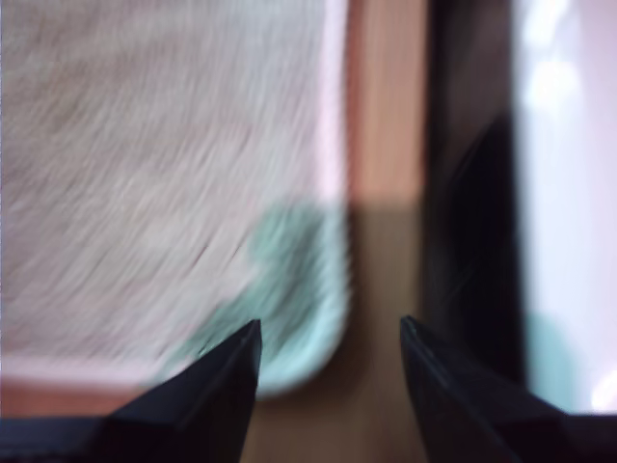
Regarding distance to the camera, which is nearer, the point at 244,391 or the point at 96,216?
the point at 244,391

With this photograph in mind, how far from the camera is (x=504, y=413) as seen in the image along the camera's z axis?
78mm

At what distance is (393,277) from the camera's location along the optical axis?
15.4 centimetres

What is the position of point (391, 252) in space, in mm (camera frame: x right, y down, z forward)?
(27, 6, 156)

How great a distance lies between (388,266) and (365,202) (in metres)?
0.03

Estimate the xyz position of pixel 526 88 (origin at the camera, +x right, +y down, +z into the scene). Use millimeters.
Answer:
(74, -52, 154)

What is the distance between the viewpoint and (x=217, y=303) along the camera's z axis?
17.3 cm

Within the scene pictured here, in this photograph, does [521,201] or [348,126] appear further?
[348,126]

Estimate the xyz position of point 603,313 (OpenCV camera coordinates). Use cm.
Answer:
(8.5, 2.3, 13.0)

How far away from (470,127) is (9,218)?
8.39 inches

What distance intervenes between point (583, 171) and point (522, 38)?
0.06m

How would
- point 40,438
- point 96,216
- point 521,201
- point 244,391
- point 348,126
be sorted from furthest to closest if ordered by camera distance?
point 96,216 > point 348,126 > point 521,201 > point 244,391 > point 40,438

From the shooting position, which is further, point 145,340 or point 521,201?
point 145,340

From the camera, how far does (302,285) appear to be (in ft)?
0.54

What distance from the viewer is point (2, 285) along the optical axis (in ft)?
0.68

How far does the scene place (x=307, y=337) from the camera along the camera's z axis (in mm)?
159

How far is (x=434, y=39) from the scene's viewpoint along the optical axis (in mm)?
166

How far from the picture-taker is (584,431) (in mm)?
54

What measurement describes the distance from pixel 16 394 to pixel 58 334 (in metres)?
0.04

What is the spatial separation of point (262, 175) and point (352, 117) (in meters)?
0.04

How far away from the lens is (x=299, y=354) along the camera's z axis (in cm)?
15.9

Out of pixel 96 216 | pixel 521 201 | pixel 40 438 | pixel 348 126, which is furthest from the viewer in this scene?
pixel 96 216

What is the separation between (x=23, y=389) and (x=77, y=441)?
0.18 m
